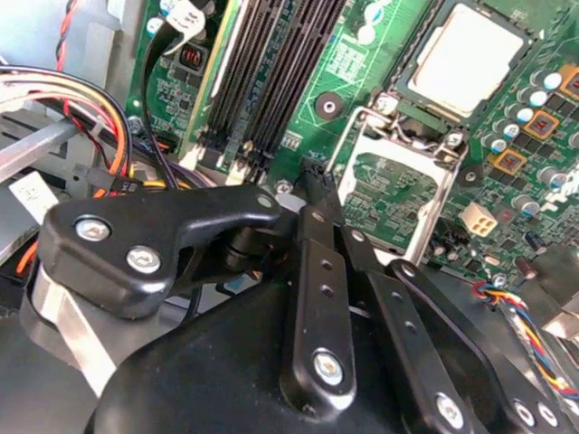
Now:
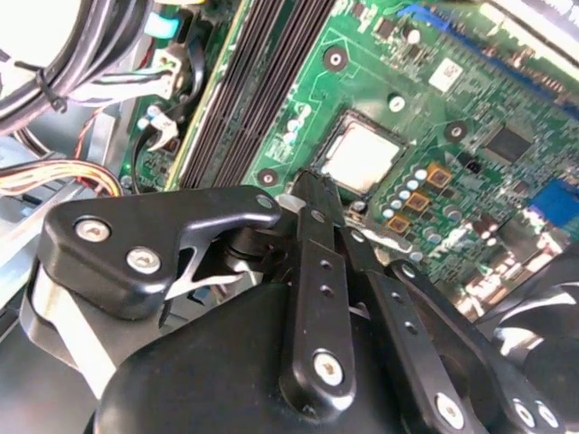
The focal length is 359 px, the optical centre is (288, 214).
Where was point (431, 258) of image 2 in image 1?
[544, 212]
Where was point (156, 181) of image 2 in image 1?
[175, 122]
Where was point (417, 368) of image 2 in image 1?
on the gripper
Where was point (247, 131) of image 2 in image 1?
[305, 29]
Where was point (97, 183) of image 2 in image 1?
[94, 123]
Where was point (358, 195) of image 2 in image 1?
[456, 122]
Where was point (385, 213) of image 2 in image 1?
[494, 146]
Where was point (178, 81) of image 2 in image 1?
out of view
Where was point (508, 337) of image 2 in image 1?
out of view
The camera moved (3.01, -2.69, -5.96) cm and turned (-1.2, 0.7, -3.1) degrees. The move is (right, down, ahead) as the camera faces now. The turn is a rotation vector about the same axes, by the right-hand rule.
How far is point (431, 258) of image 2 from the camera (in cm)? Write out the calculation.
In image 1: (544, 212)
Lens distortion: small
Corrected for the turn = (544, 212) rotated by (1.2, -0.7, 3.1) degrees = (537, 218)
Shift in x = 537 − 431 = 106 px
Pixels from centre = 537 − 288 = 249 px
Depth = (focal length × move right − pixels from centre × move ahead) ÷ shift = (359 × 3.01 − 249 × (-5.96)) ÷ 106 = (1080.59 − (-1484.04)) ÷ 106 = 2564.63 ÷ 106 = 24.2 cm
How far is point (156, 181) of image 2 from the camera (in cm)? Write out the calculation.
In image 1: (175, 122)
Lens distortion: small
Corrected for the turn = (175, 122) rotated by (1.2, -0.7, 3.1) degrees = (175, 107)
Shift in y = 107 − 181 = -74 px
Pixels from centre = 107 − 214 = -107 px
Depth = (focal length × move down − pixels from centre × move ahead) ÷ shift = (359 × (-2.69) − (-107) × (-5.96)) ÷ (-74) = (-965.71 − 637.72) ÷ (-74) = -1603.43 ÷ (-74) = 21.7 cm
